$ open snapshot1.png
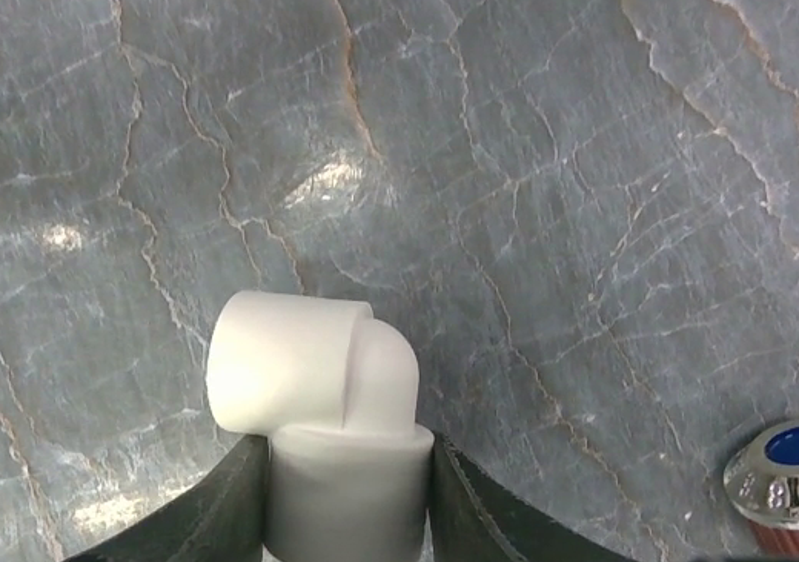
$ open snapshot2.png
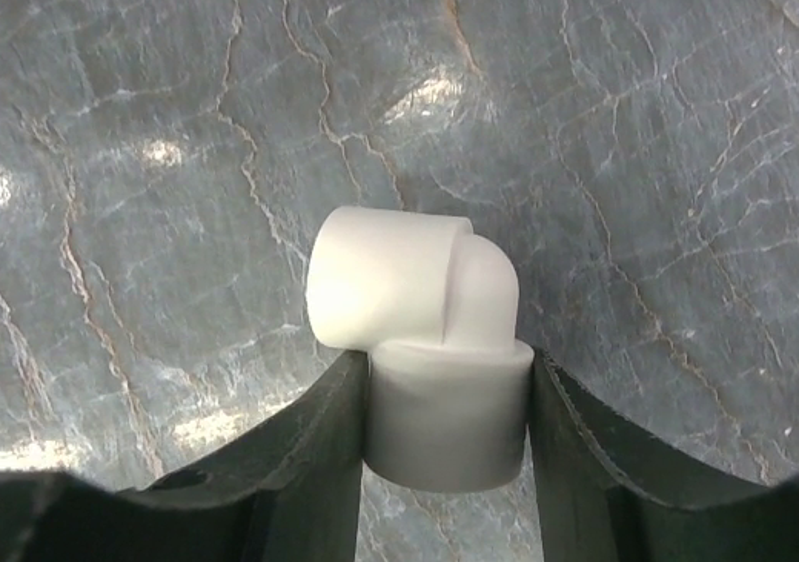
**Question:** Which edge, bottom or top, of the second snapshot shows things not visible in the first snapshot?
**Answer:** Bottom.

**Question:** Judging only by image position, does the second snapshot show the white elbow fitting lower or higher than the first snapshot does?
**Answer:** Higher.

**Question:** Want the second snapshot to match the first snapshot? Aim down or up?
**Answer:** Up.

